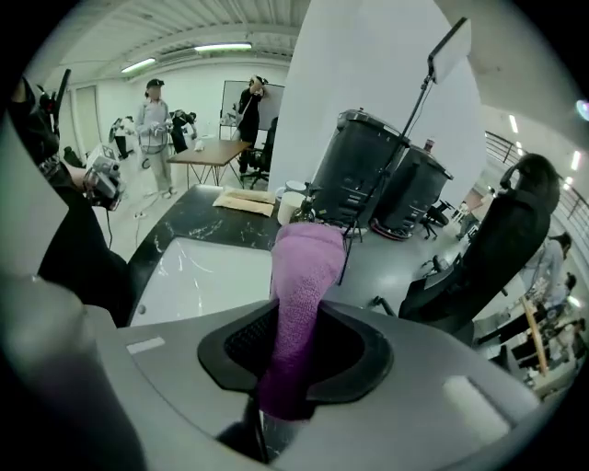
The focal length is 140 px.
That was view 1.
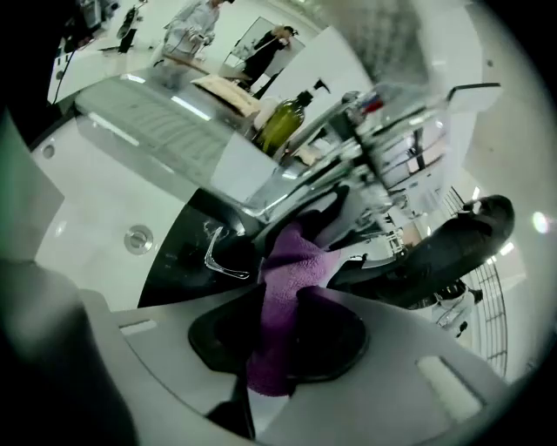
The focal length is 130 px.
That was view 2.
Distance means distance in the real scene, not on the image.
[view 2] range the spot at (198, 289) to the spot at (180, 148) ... 21 cm
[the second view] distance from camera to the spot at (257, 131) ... 31 cm
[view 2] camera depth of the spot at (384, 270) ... 44 cm
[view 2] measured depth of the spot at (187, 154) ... 18 cm
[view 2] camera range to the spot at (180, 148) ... 17 cm
